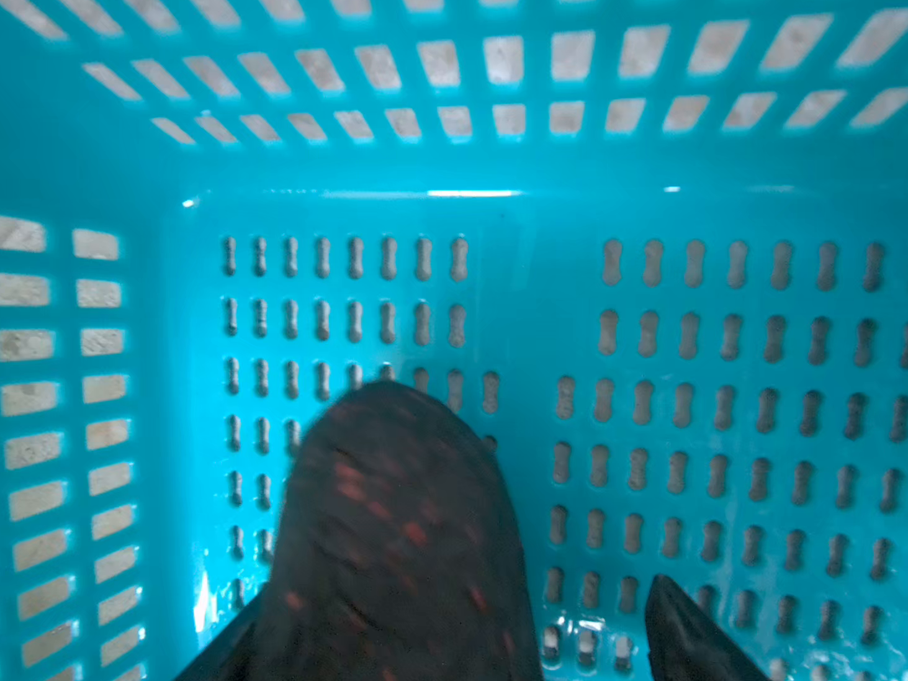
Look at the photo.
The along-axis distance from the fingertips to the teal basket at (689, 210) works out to 4.5 cm.
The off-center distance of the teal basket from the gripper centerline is 5.0 cm to the right.
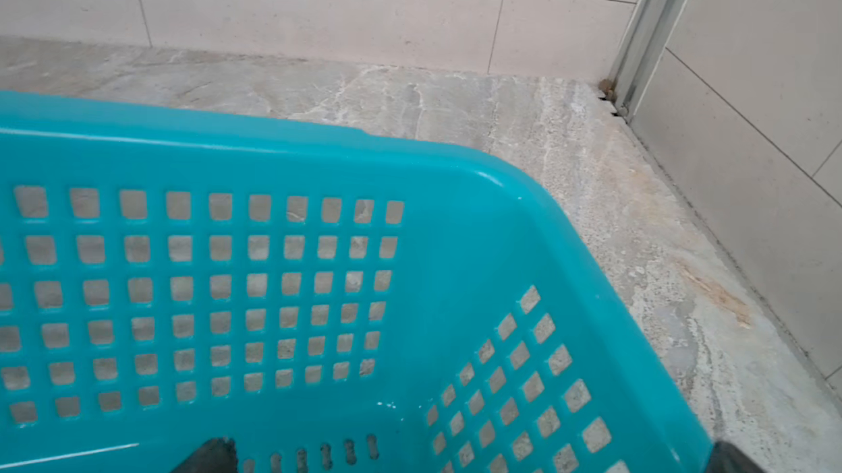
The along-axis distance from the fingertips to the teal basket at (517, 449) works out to 6.2 cm.
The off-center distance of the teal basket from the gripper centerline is 1.5 cm to the right.
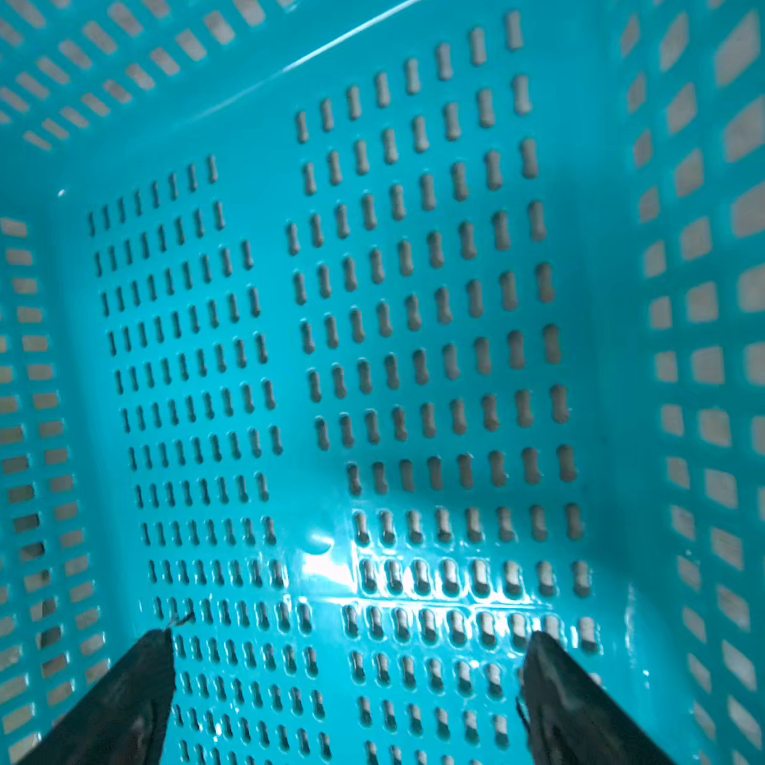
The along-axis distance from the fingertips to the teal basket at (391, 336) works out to 6.6 cm.
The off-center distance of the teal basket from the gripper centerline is 0.9 cm to the right.
